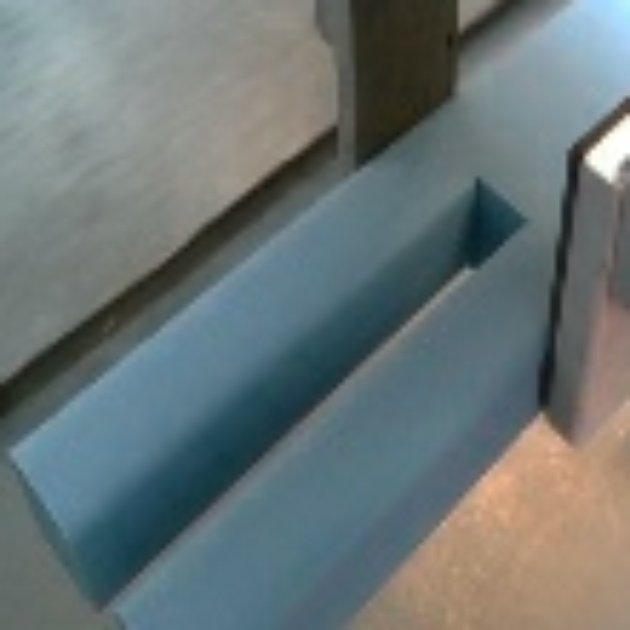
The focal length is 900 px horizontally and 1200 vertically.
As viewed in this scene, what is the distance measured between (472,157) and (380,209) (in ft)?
0.064

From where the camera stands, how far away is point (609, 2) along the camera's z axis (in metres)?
0.183

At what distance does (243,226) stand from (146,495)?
0.652ft

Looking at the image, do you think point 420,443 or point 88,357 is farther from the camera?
point 88,357

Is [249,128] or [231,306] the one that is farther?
[249,128]

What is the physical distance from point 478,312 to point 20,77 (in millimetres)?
197

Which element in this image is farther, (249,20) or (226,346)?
(249,20)

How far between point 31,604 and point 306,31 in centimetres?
17.2

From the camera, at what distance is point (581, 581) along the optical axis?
0.747 feet

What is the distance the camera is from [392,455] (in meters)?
0.126

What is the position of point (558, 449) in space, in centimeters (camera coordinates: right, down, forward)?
(7.0, 2.9, 25.2)

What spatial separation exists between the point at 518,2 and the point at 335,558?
0.956ft

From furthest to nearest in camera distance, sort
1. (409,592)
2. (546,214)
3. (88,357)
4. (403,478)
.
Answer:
(88,357) > (409,592) > (546,214) > (403,478)

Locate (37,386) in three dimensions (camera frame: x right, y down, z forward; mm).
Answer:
(-85, 18, 290)

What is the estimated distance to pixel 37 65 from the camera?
0.294 metres

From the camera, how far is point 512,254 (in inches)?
5.72

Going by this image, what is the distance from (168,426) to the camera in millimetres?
127

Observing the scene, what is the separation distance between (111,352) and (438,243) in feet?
0.546

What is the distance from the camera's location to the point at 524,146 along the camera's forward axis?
160mm

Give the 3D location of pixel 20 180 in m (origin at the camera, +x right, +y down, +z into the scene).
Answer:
(-0.088, -0.029, 0.288)

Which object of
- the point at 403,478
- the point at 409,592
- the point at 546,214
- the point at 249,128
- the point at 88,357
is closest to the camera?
the point at 403,478

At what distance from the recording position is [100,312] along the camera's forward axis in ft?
0.963

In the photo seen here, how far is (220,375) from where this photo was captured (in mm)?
132
